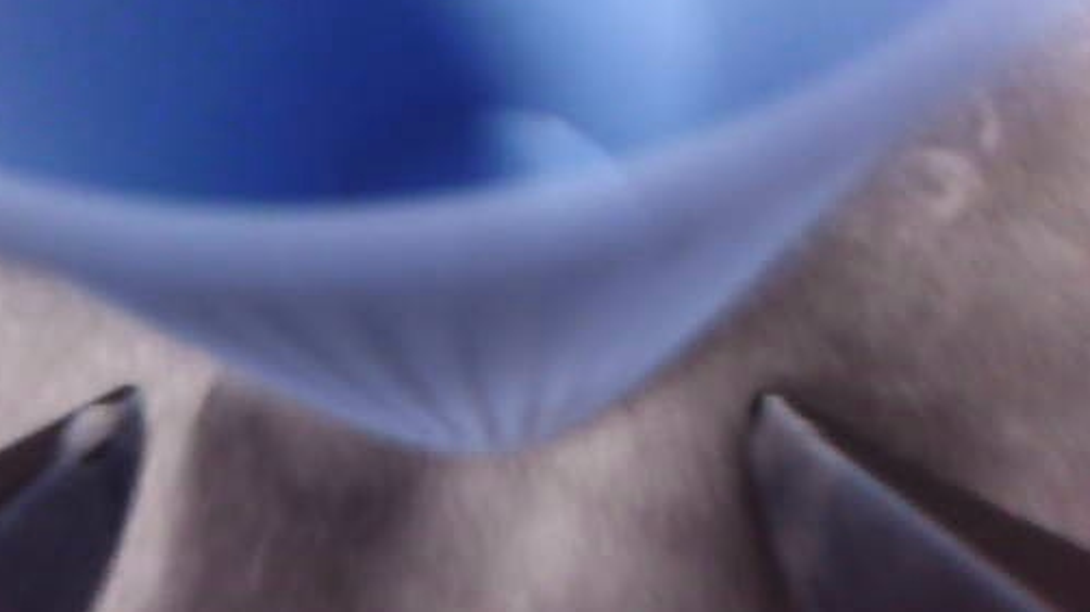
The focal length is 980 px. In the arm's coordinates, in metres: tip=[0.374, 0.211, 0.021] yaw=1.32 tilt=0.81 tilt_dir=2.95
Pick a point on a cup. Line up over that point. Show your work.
Cup: at (437, 31)
Spot straight below the gripper: (452, 411)
Gap right in the image: about -0.001 m
Gap up in the image: about 0.046 m
Image right, in the arm's axes = (cos(yaw), sin(yaw)) = (cos(1.32), sin(1.32)) = (0.248, 0.969)
Image up, in the arm's axes = (-sin(yaw), cos(yaw)) = (-0.969, 0.248)
Move = gap right * image right + gap up * image up = -0.001 * (0.248, 0.969) + 0.046 * (-0.969, 0.248) = (-0.045, 0.010) m
Target = tip + move = (0.374, 0.211) + (-0.045, 0.010) = (0.329, 0.221) m
Distance to move = sqrt((-0.045)^2 + 0.010^2) = 0.046 m
Lined up already (within 0.02 m)? 0.046 >= 0.02, so no
